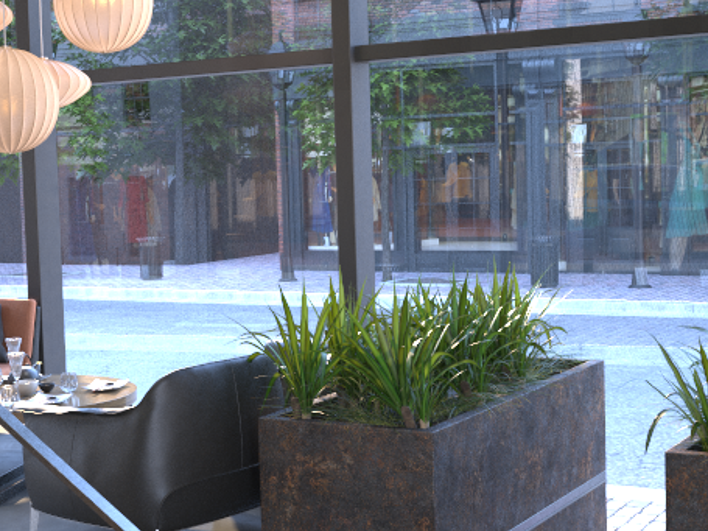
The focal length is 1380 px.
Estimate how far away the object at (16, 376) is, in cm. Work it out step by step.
Opposite edges: (15, 351), (17, 400)
Physical span ≈ 22.6 cm
Span in pixels = √((17 − 15)² + (400 − 351)²) = 49 px
Distance from the camera = focal length × physical span ÷ span in pixels = 1380 × 22.6 ÷ 49 = 636.5 cm
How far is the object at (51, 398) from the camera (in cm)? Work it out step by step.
Opposite edges: (22, 400), (71, 402)
Physical span ≈ 22.1 cm
Span in pixels = √((71 − 22)² + (402 − 400)²) = 49 px
Distance from the camera = focal length × physical span ÷ span in pixels = 1380 × 22.1 ÷ 49 = 622.4 cm
